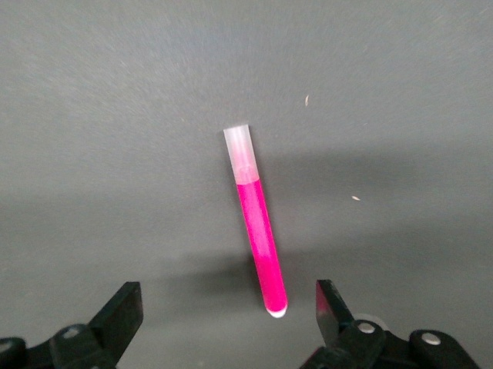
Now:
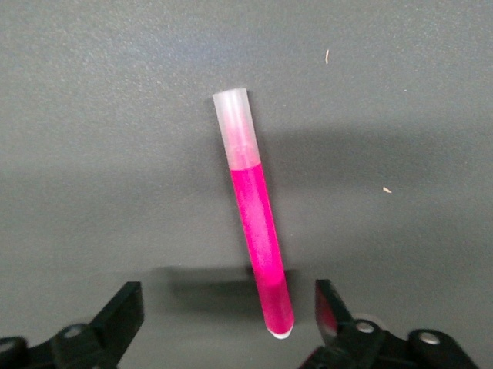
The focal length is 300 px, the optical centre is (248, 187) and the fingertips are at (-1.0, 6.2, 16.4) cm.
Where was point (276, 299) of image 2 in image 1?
[272, 284]
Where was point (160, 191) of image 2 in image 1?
[182, 201]
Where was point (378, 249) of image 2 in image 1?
[352, 244]
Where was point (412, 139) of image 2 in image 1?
[373, 159]
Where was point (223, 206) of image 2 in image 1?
[231, 212]
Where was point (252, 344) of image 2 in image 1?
[253, 323]
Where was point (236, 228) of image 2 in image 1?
[240, 229]
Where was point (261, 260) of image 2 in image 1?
[260, 253]
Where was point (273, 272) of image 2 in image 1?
[270, 263]
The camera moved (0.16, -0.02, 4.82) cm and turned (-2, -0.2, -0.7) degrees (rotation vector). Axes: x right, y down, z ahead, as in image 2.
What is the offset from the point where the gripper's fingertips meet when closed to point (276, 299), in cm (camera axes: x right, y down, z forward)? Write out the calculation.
Same point in image 1: (272, 284)
Lens distortion: small
Corrected for the turn = (272, 284) rotated by (2, 0.2, 0.7) degrees = (272, 273)
Shift in y = 273 − 299 = -26 px
Pixels from centre = 273 − 187 = 86 px
Depth = (focal length × move down − pixels from centre × move ahead) ÷ shift = (300 × (-0.02) − 86 × 4.82) ÷ (-26) = (-6 − 414.52) ÷ (-26) = -420.52 ÷ (-26) = 16.2 cm
Right of the camera = (x − centre x) × depth ÷ focal length = (276 − 248) × 16.2 ÷ 300 = 1.5 cm
Down from the camera = (y − centre y) × depth ÷ focal length = (299 − 187) × 16.2 ÷ 300 = 6.0 cm
Offset = (right, down, depth) − fingertips = (1.5, 6.0, 16.2) − (-1.0, 6.2, 16.4) = (2.5, -0.2, -0.2) cm
Between the fingers? maybe
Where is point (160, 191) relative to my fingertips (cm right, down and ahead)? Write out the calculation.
Same point in image 1: (182, 201)
Lens distortion: small
Corrected for the turn = (182, 201) rotated by (2, 0.2, 0.7) degrees = (183, 190)
Shift in x = 183 − 160 = 23 px
Pixels from centre = 183 − 248 = -65 px
Depth = (focal length × move right − pixels from centre × move ahead) ÷ shift = (300 × 0.16 − (-65) × 4.82) ÷ 23 = (48 − (-313.3)) ÷ 23 = 361.3 ÷ 23 = 15.7 cm
Right of the camera = (x − centre x) × depth ÷ focal length = (160 − 248) × 15.7 ÷ 300 = -4.6 cm
Down from the camera = (y − centre y) × depth ÷ focal length = (191 − 187) × 15.7 ÷ 300 = 0.2 cm
Offset = (right, down, depth) − fingertips = (-4.6, 0.2, 15.7) − (-1.0, 6.2, 16.4) = (-3.6, -6.0, -0.7) cm
Between the fingers? no
